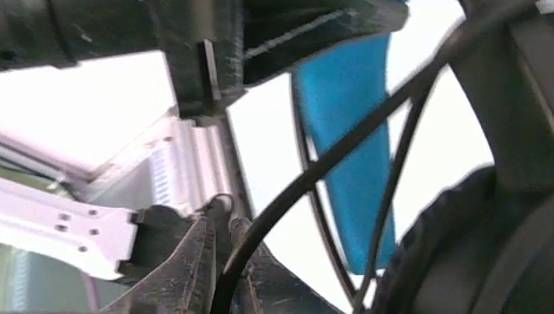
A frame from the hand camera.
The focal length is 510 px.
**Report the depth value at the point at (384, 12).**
21.0 centimetres.

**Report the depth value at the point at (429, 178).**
48.2 centimetres.

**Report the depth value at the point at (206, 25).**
15.5 centimetres.

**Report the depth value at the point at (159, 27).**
15.2 centimetres.

